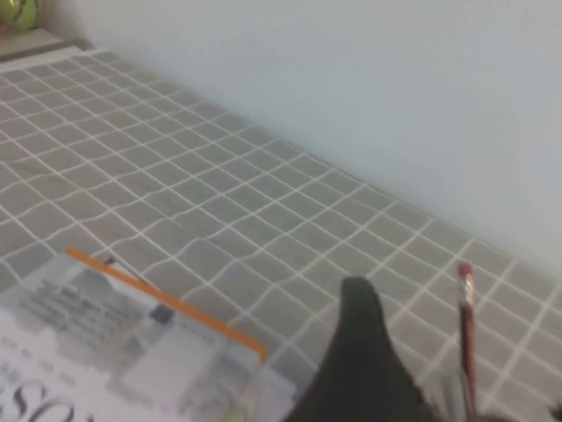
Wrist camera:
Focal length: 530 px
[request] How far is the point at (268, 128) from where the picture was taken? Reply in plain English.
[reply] The camera is 752 mm from the point at (268, 128).
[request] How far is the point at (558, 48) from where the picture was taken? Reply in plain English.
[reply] The camera is 481 mm from the point at (558, 48).
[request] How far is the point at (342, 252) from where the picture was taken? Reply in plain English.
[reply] The camera is 556 mm from the point at (342, 252).
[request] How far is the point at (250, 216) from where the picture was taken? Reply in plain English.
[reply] The camera is 585 mm from the point at (250, 216).
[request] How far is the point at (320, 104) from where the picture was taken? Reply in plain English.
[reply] The camera is 677 mm from the point at (320, 104).
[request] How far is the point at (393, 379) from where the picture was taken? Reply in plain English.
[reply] The camera is 72 mm from the point at (393, 379).
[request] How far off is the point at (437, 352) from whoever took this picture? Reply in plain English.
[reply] Estimated at 464 mm.
